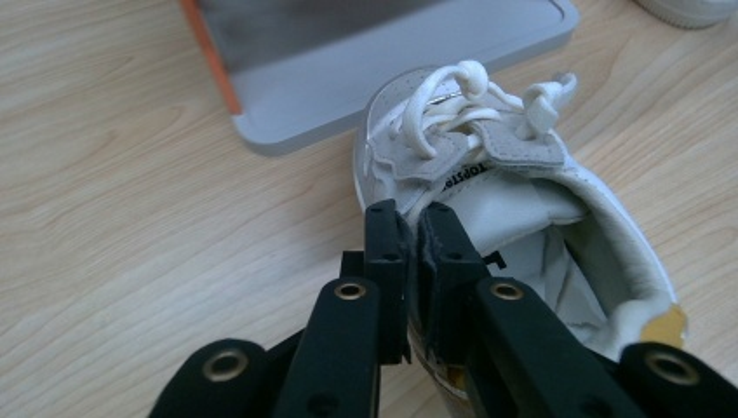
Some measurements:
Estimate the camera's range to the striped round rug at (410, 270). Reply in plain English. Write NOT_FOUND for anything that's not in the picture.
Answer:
NOT_FOUND
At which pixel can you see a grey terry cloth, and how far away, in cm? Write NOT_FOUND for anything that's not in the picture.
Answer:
NOT_FOUND
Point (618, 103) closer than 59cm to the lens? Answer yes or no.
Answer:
yes
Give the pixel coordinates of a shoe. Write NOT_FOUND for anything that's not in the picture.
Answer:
(523, 209)
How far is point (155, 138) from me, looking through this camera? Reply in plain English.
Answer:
Close to 23.0cm.
